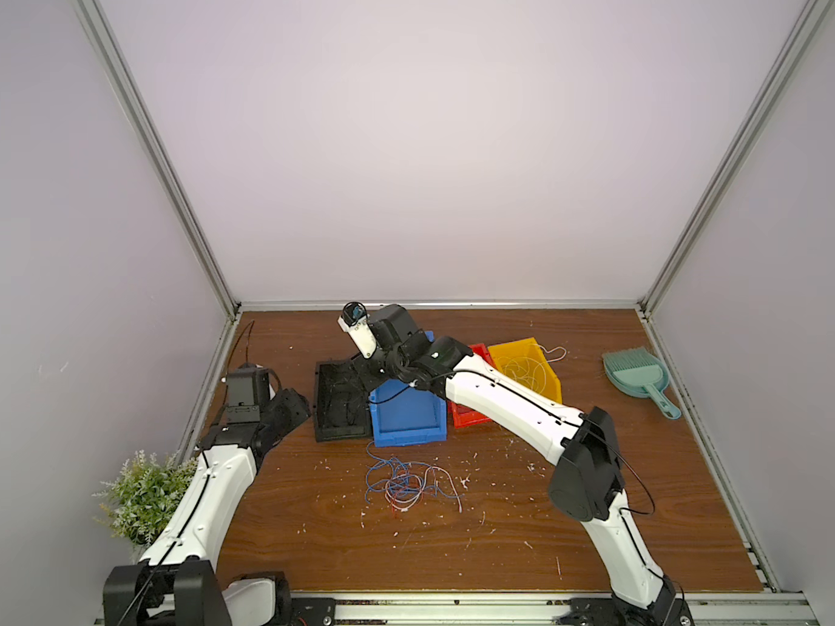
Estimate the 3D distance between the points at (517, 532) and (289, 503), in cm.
45.6
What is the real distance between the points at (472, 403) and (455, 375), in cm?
4.6
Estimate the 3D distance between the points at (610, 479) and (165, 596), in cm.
52.3
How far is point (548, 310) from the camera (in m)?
1.24
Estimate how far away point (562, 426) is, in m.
0.54
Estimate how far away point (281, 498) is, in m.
0.90
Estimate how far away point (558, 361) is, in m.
1.00
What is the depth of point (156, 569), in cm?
42.5
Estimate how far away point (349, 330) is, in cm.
76.9
